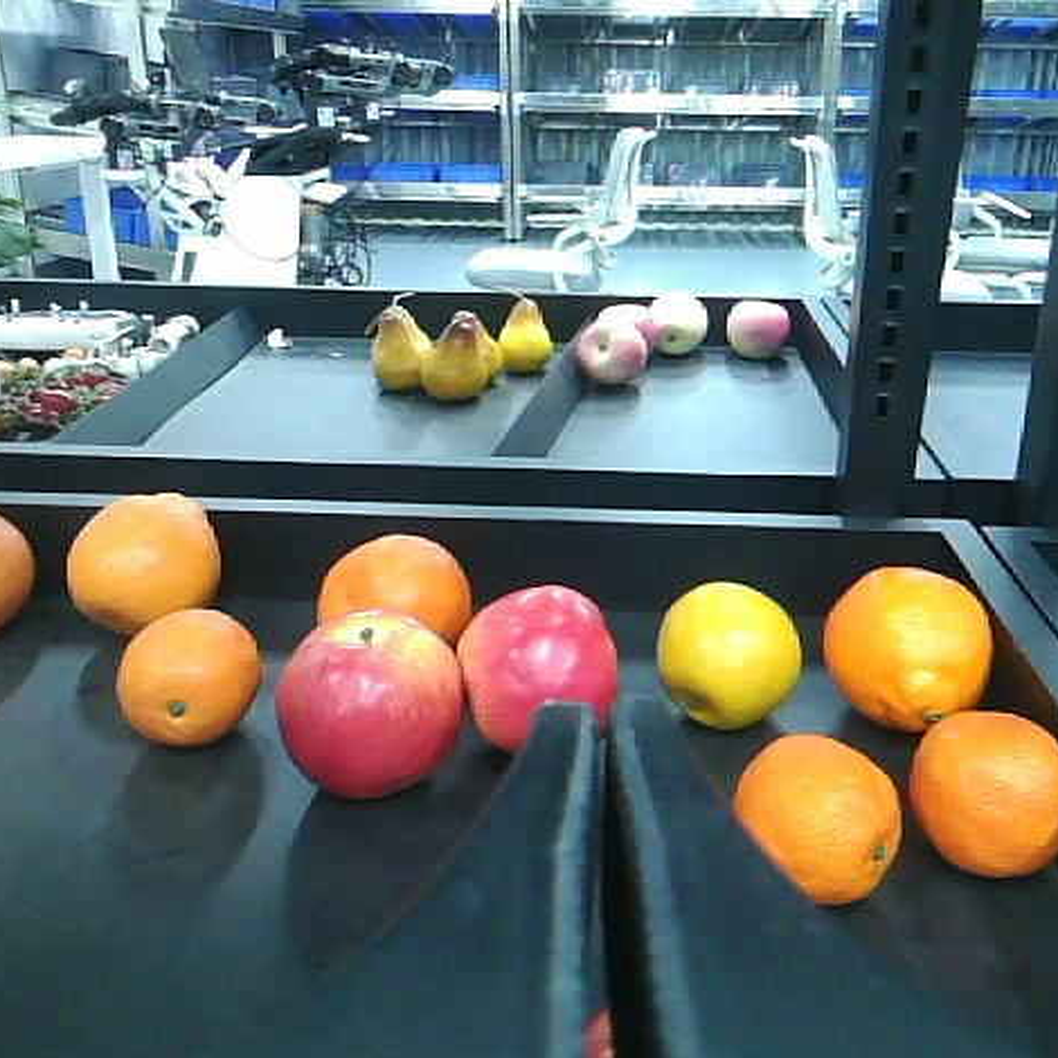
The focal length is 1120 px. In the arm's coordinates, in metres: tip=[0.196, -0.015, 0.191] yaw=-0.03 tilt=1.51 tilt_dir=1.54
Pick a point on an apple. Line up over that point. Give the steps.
Apple: pixel (370, 687)
Going straight down, the gripper lands: below the image
Gap right in the image: about -0.090 m
Gap up in the image: about 0.367 m
Image right, in the arm's axes = (cos(yaw), sin(yaw)) = (cos(-0.03), sin(-0.03)) = (1.000, -0.030)
Image up, in the arm's axes = (-sin(yaw), cos(yaw)) = (0.030, 1.000)
Move = gap right * image right + gap up * image up = -0.090 * (1.000, -0.030) + 0.367 * (0.030, 1.000) = (-0.079, 0.370) m
Target = tip + move = (0.196, -0.015) + (-0.079, 0.370) = (0.117, 0.355) m
Length of the move = sqrt((-0.079)^2 + 0.370^2) = 0.378 m
Lined up to begin with (within 0.02 m)? 0.378 >= 0.02, so no
